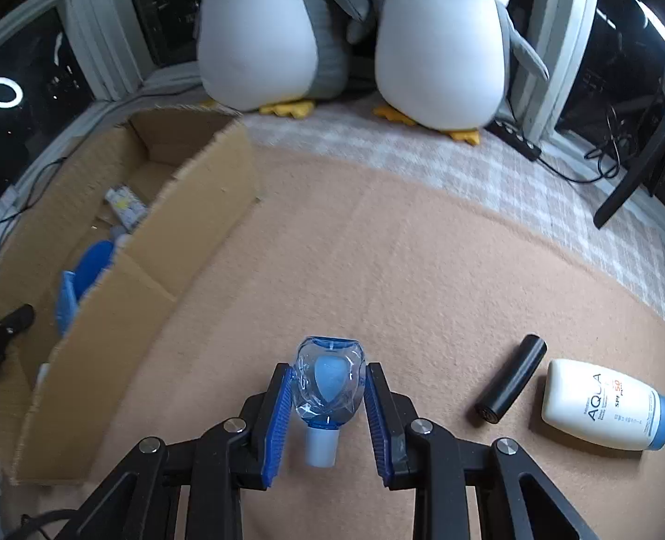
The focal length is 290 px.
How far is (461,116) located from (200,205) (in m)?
0.219

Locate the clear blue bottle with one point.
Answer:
(329, 384)

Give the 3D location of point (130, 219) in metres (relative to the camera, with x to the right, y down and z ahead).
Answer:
(-0.150, -0.041, 0.174)

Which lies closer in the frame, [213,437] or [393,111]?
[213,437]

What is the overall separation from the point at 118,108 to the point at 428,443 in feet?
2.159

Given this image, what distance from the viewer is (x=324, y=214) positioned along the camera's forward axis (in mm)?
188

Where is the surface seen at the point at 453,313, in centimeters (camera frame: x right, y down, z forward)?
(6.7, 2.3, 14.9)

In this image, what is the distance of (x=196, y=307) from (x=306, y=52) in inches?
9.35

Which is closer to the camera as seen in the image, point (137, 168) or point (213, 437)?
point (213, 437)

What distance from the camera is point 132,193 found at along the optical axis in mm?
193

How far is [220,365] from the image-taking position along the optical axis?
0.458 feet

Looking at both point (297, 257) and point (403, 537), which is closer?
point (403, 537)

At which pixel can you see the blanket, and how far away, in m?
(419, 263), 0.166 m

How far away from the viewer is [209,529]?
35mm

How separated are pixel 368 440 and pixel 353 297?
0.076 metres

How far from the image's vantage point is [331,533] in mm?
93

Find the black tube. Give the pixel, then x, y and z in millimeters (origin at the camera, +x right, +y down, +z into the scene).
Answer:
[510,379], at (89, 52, 115)

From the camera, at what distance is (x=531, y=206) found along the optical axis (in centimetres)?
19.4

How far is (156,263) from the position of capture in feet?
0.413

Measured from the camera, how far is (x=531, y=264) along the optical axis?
163 millimetres
